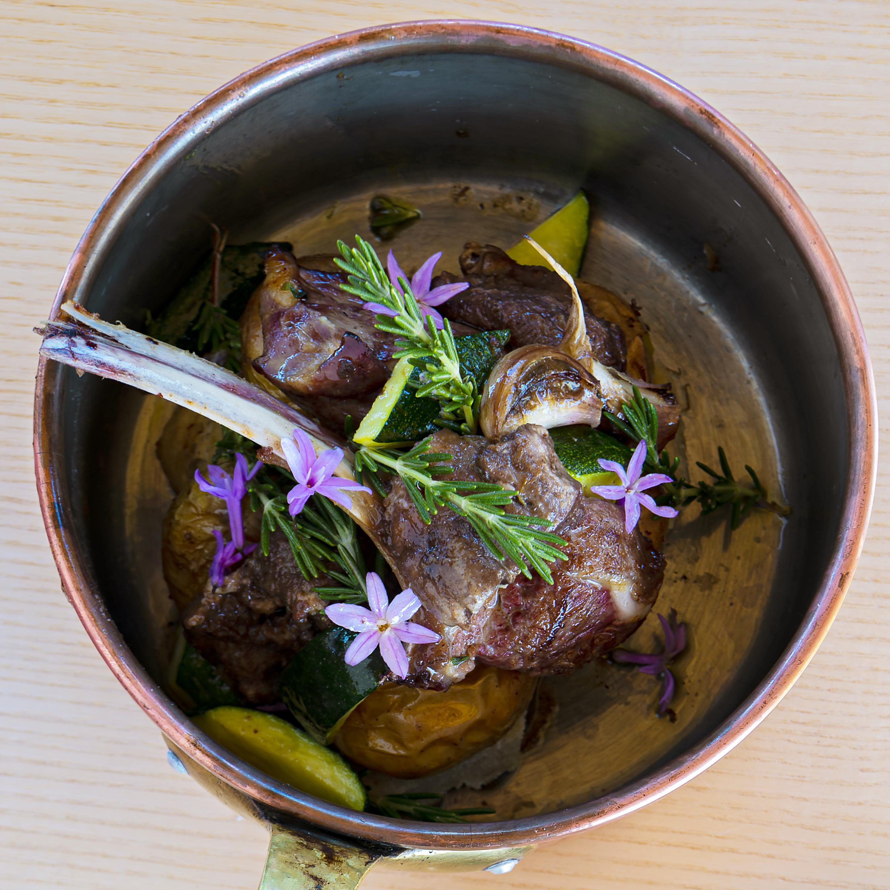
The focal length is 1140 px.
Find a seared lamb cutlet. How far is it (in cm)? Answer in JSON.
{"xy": [410, 544], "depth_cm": 23.7}
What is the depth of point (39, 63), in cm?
31.3
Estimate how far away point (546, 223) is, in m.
0.301
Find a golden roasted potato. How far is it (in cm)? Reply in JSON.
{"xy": [432, 722], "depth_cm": 26.4}
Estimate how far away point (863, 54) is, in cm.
30.9
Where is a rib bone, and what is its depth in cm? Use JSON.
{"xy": [192, 390], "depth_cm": 23.2}
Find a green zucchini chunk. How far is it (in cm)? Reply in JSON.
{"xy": [285, 754], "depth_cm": 26.4}
